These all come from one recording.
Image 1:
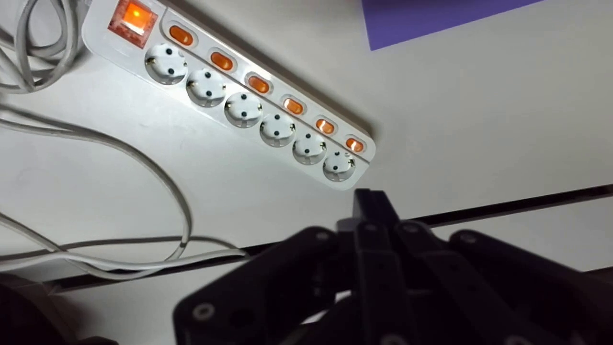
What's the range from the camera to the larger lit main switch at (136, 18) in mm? 318 mm
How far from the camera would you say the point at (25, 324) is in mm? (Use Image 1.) 471 mm
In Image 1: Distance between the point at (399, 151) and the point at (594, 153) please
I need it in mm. 284 mm
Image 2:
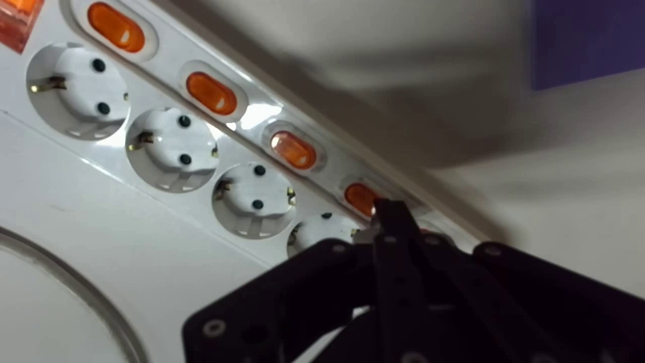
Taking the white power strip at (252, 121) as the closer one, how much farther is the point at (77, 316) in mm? 77 mm
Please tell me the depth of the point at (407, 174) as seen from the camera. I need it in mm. 211 mm
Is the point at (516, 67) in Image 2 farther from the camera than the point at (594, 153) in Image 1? no
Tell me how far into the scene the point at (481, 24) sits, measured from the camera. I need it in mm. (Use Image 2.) 182 mm
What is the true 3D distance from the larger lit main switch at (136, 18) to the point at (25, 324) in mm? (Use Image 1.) 437 mm
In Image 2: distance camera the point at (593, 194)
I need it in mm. 223 mm
